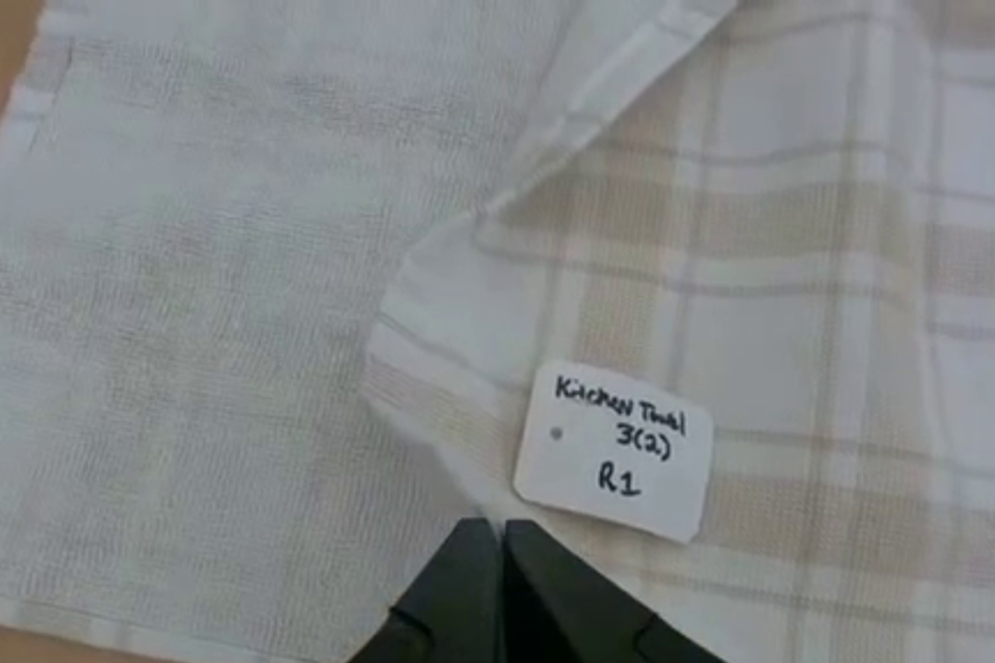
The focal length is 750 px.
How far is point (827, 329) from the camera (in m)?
0.188
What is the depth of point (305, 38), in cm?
22.5
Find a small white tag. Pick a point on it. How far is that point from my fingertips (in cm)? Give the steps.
Where the fingertips would meet: pixel (510, 550), depth: about 10.9 cm
Small white tag: pixel (610, 451), depth: about 18.4 cm
Ahead = object depth - fingertip depth = 18.4 - 10.9 = 7.5 cm
Right of the fingertips: about 3.2 cm
Down from the fingertips: about -1.1 cm
Total distance = sqrt(ahead^2 + right^2 + down^2) = sqrt(7.5^2 + 3.2^2 + (-1.1)^2) = 8.2 cm
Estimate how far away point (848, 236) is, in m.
0.191
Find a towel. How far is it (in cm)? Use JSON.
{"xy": [444, 500], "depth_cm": 18.8}
